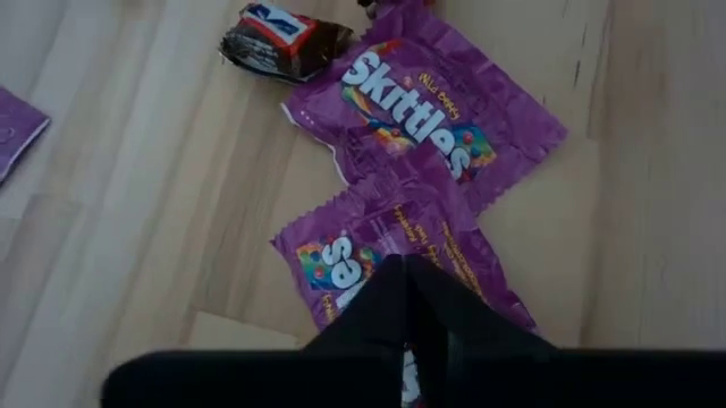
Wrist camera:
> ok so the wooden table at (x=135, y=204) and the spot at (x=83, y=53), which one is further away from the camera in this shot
spot at (x=83, y=53)
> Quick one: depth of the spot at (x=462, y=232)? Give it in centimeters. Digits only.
12.2
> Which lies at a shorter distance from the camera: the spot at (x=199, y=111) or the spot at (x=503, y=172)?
spot at (x=503, y=172)
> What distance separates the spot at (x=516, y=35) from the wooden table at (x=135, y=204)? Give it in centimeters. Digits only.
17.2
